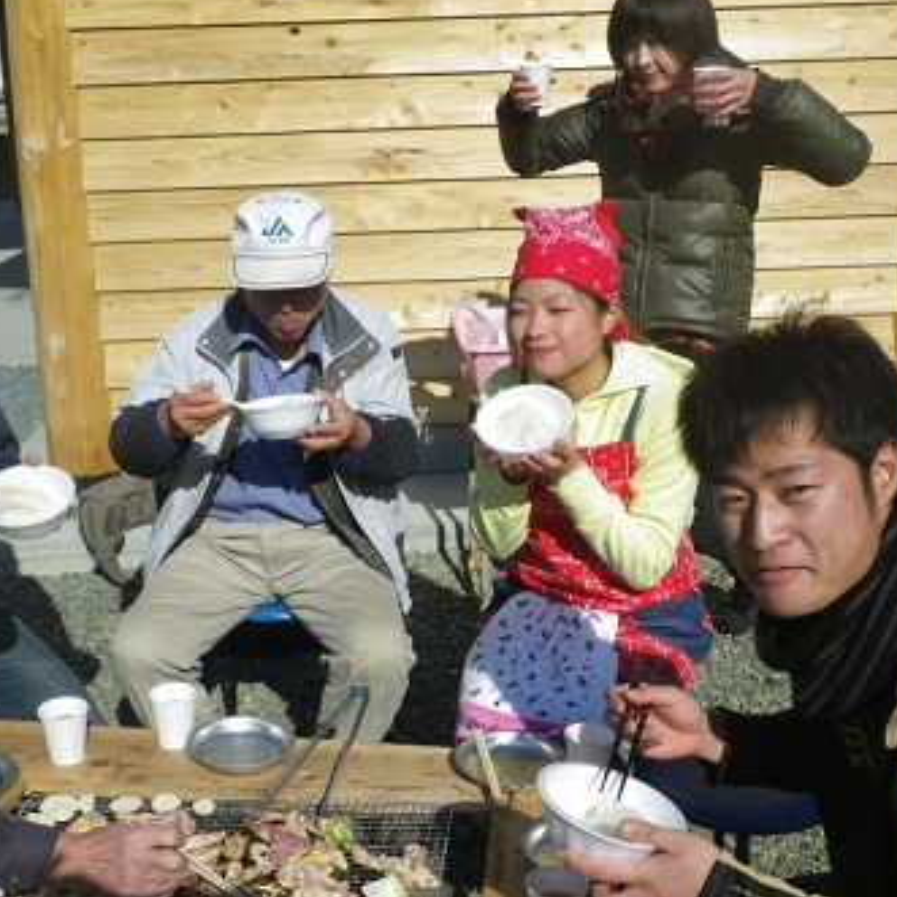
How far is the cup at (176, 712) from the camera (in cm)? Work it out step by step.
Edge pixels: (173, 681), (173, 752)
Physical size ≈ 11.0 cm
Apparent size = 752 − 681 = 71 px
Focal length ≈ 1350 px
Depth = focal length × physical size ÷ apparent size = 1350 × 11.0 ÷ 71 = 209.2 cm
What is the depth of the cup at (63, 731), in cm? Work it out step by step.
Edge pixels: (63, 695), (63, 767)
Physical size ≈ 11.0 cm
Apparent size = 767 − 695 = 72 px
Depth = focal length × physical size ÷ apparent size = 1350 × 11.0 ÷ 72 = 206.2 cm
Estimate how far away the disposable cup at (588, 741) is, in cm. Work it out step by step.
Edge pixels: (563, 741), (614, 741)
Physical size ≈ 7.4 cm
Apparent size = 614 − 563 = 51 px
Depth = focal length × physical size ÷ apparent size = 1350 × 7.4 ÷ 51 = 195.9 cm
